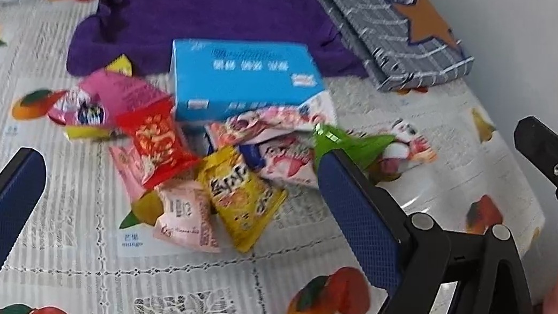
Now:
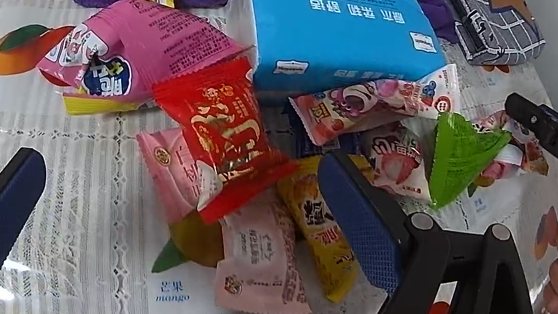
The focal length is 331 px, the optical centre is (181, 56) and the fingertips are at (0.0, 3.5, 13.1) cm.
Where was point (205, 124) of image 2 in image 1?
[143, 135]
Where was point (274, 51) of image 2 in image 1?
[186, 96]
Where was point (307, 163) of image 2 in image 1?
[211, 158]
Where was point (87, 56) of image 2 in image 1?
[79, 104]
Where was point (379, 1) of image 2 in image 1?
[269, 57]
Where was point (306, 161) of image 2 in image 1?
[210, 157]
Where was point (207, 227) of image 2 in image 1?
[153, 203]
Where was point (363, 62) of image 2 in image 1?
[250, 97]
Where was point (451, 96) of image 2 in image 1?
[324, 113]
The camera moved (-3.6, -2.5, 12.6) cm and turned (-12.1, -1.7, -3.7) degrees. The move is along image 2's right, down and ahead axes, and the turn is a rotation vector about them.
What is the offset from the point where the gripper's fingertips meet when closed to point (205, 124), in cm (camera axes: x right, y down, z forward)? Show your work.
Same point in image 1: (143, 135)
Lens distortion: small
Corrected for the turn = (143, 135) rotated by (12.1, 1.7, 3.7) degrees = (151, 61)
Disparity in y = 61 - 124 = -63 px
Pixels from centre = 61 - 56 = 5 px
Depth = (focal length × move down - pixels from centre × move ahead) / disparity = (331 × (-2.5) - 5 × 12.6) / (-63) = (-827.5 - 63) / (-63) = -890.5 / (-63) = 14.1 cm
Right of the camera = (x - centre x) × depth / focal length = (205 - 181) × 14.1 / 331 = 1.0 cm
Down from the camera = (y - centre y) × depth / focal length = (124 - 56) × 14.1 / 331 = 2.9 cm
Offset = (right, down, depth) - fingertips = (1.0, 2.9, 14.1) - (0.0, 3.5, 13.1) = (1.0, -0.6, 1.0) cm
Would closing now pinch that exact spot? maybe
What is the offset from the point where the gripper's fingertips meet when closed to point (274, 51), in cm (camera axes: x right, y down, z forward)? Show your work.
Same point in image 1: (186, 96)
Lens distortion: small
Corrected for the turn = (186, 96) rotated by (12.1, 1.7, 3.7) degrees = (196, 26)
Disparity in x = 196 - 274 = -78 px
Pixels from centre = 196 - 181 = 15 px
Depth = (focal length × move right - pixels from centre × move ahead) / disparity = (331 × (-3.6) - 15 × 12.6) / (-78) = (-1191.6 - 189) / (-78) = -1380.6 / (-78) = 17.7 cm
Right of the camera = (x - centre x) × depth / focal length = (274 - 181) × 17.7 / 331 = 5.0 cm
Down from the camera = (y - centre y) × depth / focal length = (51 - 56) × 17.7 / 331 = -0.3 cm
Offset = (right, down, depth) - fingertips = (5.0, -0.3, 17.7) - (0.0, 3.5, 13.1) = (5.0, -3.8, 4.6) cm
Would closing now pinch that exact spot? no
